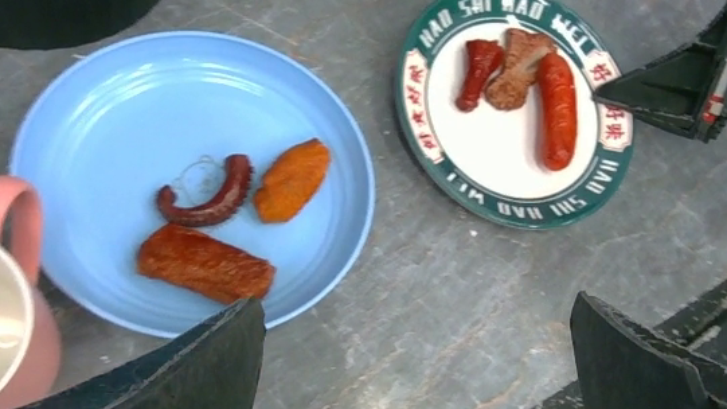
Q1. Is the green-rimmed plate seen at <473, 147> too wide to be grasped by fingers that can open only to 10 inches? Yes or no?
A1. No.

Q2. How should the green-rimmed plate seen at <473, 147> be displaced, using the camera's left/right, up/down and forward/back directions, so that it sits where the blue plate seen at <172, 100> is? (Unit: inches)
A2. left by 7.8, up by 0.8, back by 2.7

